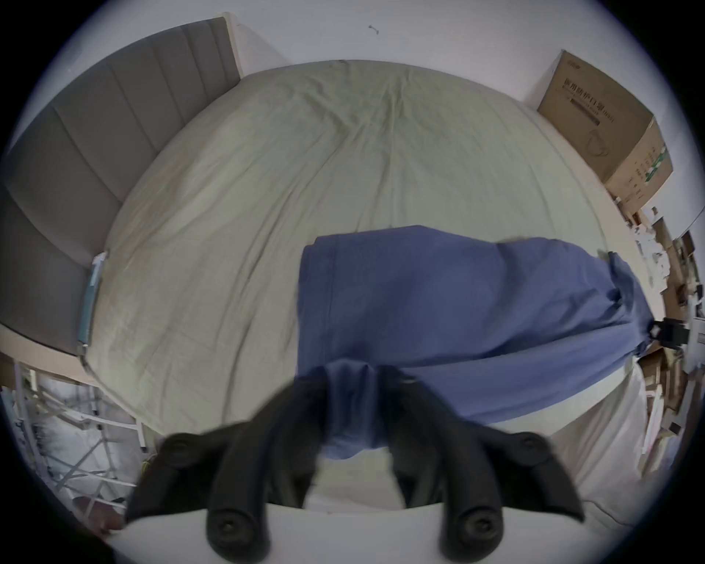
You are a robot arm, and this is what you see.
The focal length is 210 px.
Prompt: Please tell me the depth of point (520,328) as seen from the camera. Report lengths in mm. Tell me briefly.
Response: Close to 154mm.

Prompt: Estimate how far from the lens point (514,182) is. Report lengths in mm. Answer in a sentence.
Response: Point (514,182) sits about 232mm away.

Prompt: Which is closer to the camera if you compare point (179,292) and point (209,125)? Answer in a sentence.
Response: I'd say point (179,292).

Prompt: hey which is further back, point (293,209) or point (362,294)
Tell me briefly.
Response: Point (293,209).

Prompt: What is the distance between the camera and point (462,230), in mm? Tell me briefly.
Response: 193mm.

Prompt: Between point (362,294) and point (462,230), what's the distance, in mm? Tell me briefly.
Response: Around 126mm.

